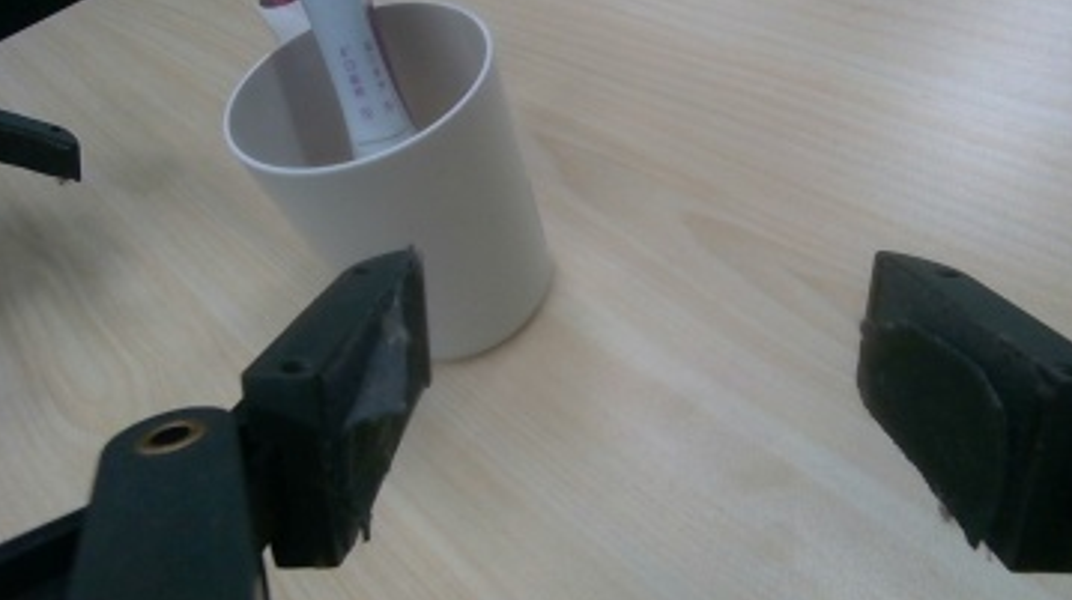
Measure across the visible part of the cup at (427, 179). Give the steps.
True span ~ 6.5 cm
Opposite edges: (287, 217), (518, 156)
Apparent span = sqrt((518 - 287)**2 + (217 - 156)**2) = 239 px
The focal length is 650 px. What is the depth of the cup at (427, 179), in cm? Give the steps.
Distance = focal length * true span / apparent span = 650 * 6.5 / 239 = 17.7 cm
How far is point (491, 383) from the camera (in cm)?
22.2
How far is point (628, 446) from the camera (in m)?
0.20
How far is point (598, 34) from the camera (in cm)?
34.7
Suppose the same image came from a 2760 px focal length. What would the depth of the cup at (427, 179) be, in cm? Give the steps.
Distance = focal length * true span / apparent span = 2760 * 6.5 / 239 = 75.1 cm
